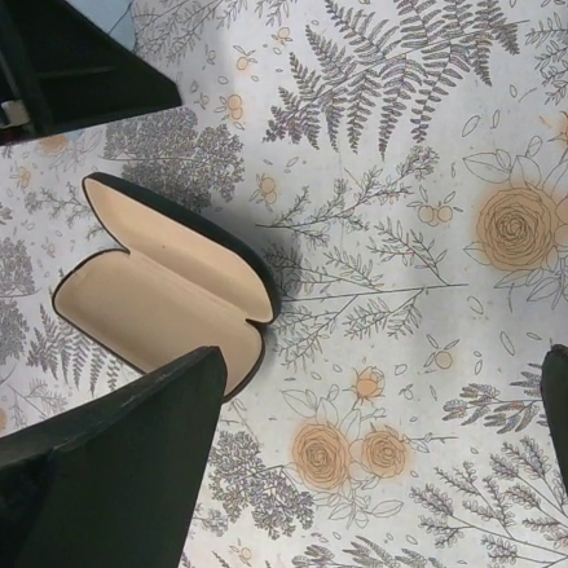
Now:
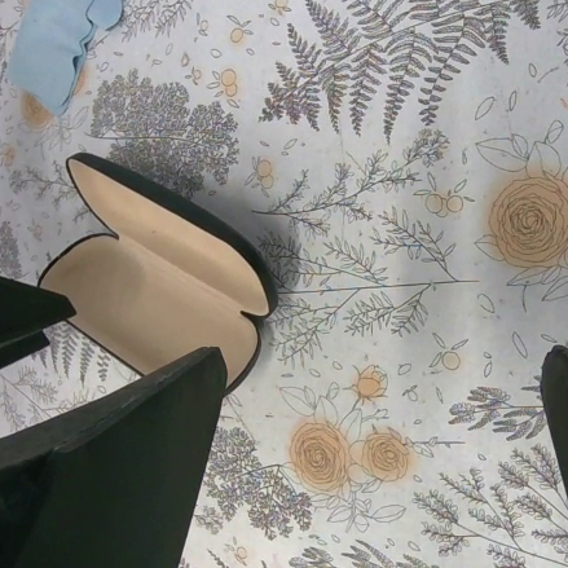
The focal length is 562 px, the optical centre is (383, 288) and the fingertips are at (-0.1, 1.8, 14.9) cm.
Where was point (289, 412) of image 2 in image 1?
[291, 414]
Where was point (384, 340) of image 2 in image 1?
[381, 343]
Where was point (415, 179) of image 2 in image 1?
[408, 192]
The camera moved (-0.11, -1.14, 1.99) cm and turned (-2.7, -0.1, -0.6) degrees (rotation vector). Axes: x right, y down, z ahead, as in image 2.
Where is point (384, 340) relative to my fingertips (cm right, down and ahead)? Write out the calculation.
Same point in image 1: (381, 343)
Lens distortion: small
With the camera's turn undone = (381, 343) rotated by (2.7, 0.1, 0.6) degrees = (382, 316)
Shift in y = 316 - 340 = -24 px
Pixels from centre = 316 - 288 = 28 px
Depth = (focal length * move down - pixels from centre * move ahead) / shift = (562 * (-1.14) - 28 * 1.99) / (-24) = (-640.68 - 55.72) / (-24) = -696.4 / (-24) = 29.0 cm
Right of the camera = (x - centre x) * depth / focal length = (384 - 383) * 29.0 / 562 = 0.1 cm
Down from the camera = (y - centre y) * depth / focal length = (340 - 288) * 29.0 / 562 = 2.7 cm
From the fingertips = (right, down, depth) - fingertips = (0.1, 2.7, 29.0) - (-0.1, 1.8, 14.9) = (0.2, 0.9, 14.1) cm
Between the fingers? no
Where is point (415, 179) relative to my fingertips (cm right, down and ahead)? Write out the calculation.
Same point in image 1: (408, 192)
Lens distortion: small
With the camera's turn undone = (408, 192) rotated by (2.7, 0.1, 0.6) degrees = (410, 165)
Shift in y = 165 - 179 = -14 px
Pixels from centre = 165 - 288 = -123 px
Depth = (focal length * move down - pixels from centre * move ahead) / shift = (562 * (-1.14) - (-123) * 1.99) / (-14) = (-640.68 - (-244.77)) / (-14) = -395.91 / (-14) = 28.3 cm
Right of the camera = (x - centre x) * depth / focal length = (415 - 383) * 28.3 / 562 = 1.6 cm
Down from the camera = (y - centre y) * depth / focal length = (179 - 288) * 28.3 / 562 = -5.5 cm
From the fingertips = (right, down, depth) - fingertips = (1.6, -5.5, 28.3) - (-0.1, 1.8, 14.9) = (1.7, -7.3, 13.4) cm
Between the fingers? no
